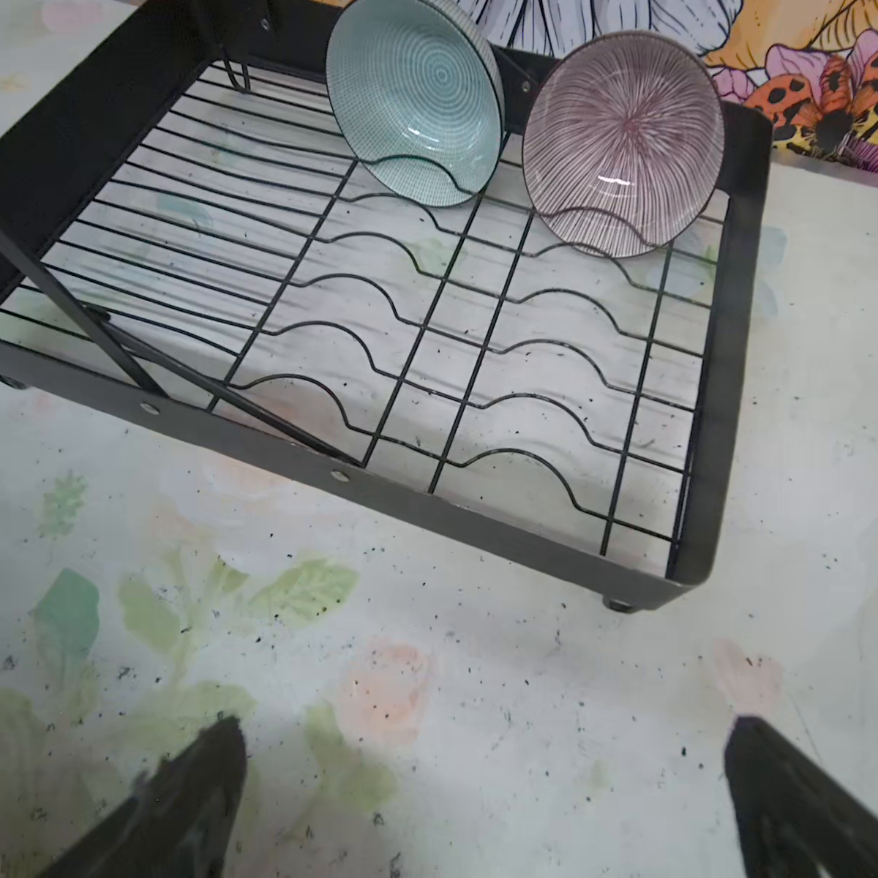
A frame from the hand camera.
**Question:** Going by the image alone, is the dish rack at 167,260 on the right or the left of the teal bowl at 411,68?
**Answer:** Left

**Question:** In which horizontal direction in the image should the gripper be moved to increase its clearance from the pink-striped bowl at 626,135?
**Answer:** Left

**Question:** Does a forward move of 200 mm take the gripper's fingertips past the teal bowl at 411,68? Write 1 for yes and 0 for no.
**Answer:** 0

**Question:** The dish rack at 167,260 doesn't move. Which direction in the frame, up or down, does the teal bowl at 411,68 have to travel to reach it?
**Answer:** Down

